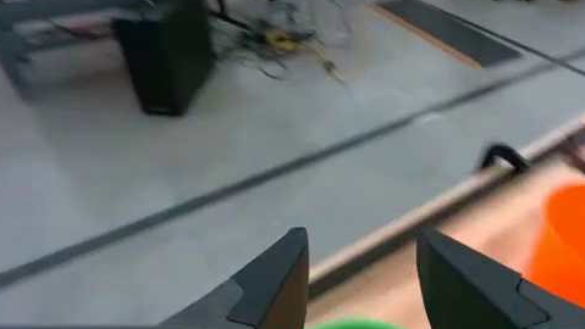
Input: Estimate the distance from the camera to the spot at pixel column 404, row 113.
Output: 2.33 m.
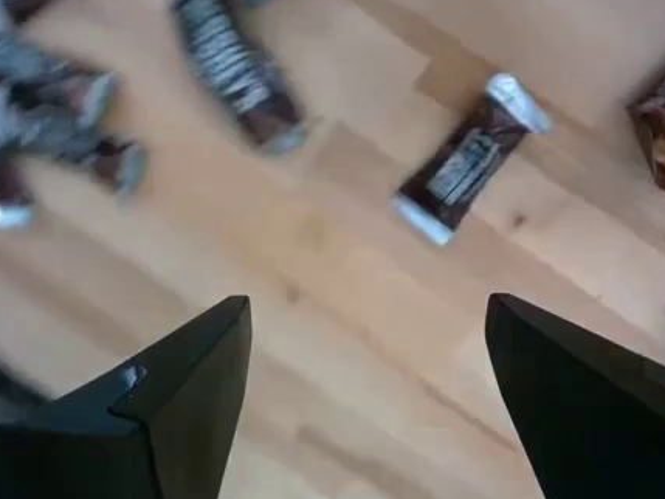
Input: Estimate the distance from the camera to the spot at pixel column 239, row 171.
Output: 0.25 m.
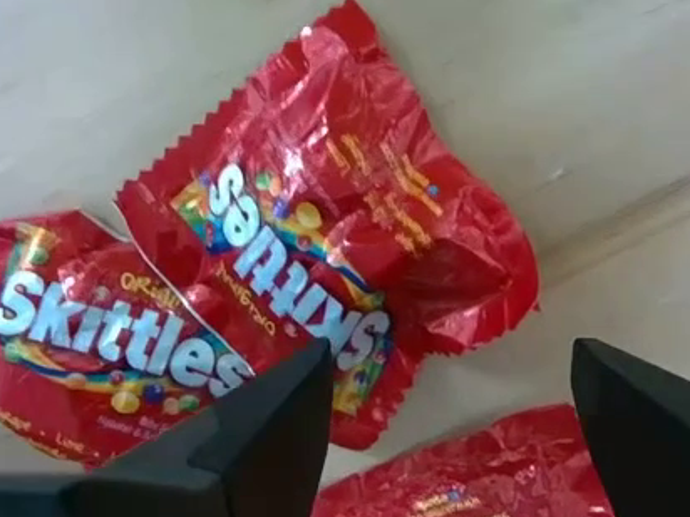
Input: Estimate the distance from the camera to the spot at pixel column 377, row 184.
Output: 0.11 m.
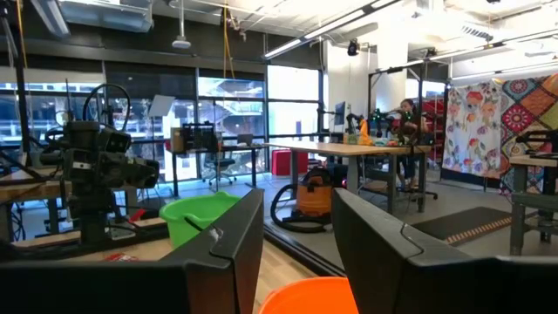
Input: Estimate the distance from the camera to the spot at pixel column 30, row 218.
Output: 2.98 m.
